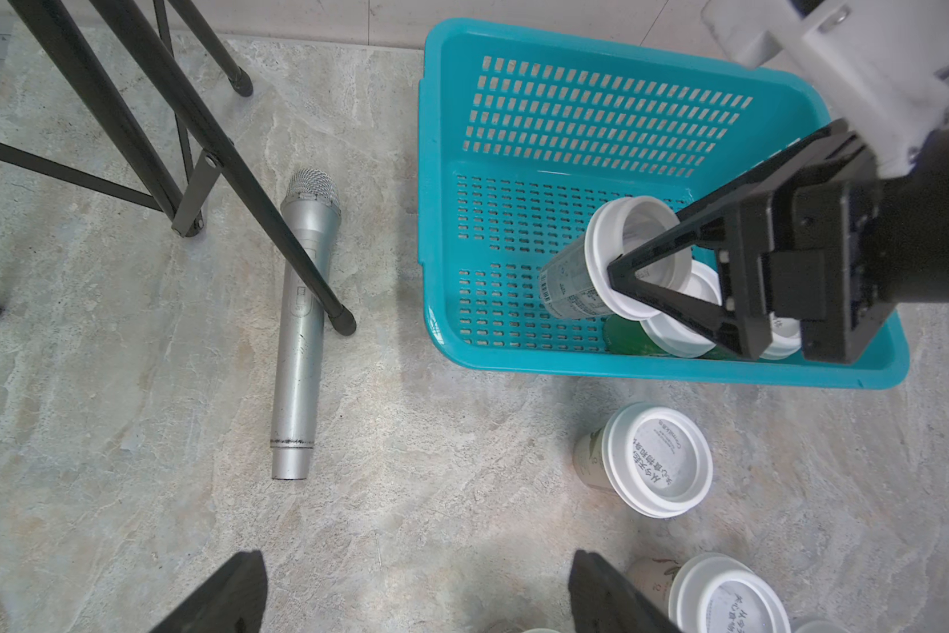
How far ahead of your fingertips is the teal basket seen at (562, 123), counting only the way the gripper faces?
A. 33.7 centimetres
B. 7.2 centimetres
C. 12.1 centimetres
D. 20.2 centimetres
A
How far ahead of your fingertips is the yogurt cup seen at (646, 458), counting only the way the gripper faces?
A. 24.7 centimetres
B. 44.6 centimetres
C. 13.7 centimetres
C
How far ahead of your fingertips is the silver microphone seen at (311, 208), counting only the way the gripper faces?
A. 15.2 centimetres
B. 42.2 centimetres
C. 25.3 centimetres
C
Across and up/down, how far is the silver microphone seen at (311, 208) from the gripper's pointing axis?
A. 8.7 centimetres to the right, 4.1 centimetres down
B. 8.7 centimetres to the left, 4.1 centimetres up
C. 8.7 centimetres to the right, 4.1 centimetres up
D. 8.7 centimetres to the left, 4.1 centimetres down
B
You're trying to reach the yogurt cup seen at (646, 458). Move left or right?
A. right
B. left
A
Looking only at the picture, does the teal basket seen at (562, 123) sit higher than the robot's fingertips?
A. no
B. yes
B
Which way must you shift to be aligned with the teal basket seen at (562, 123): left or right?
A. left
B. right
B
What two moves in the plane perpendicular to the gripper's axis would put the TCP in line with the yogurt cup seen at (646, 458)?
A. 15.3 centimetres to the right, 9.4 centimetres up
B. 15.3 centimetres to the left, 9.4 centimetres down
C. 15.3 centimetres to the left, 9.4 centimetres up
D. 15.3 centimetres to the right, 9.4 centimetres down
D
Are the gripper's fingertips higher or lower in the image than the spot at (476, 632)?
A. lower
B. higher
B
